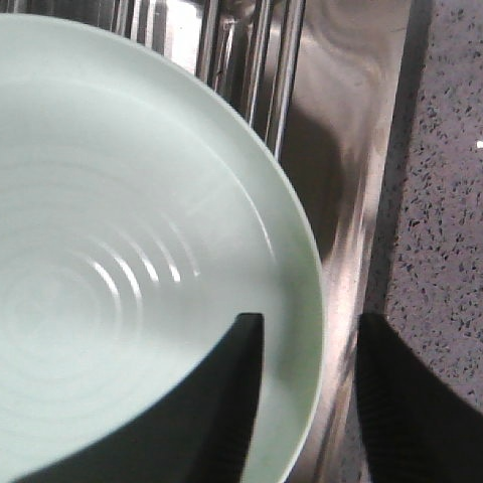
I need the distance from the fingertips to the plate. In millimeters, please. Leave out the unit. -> 80
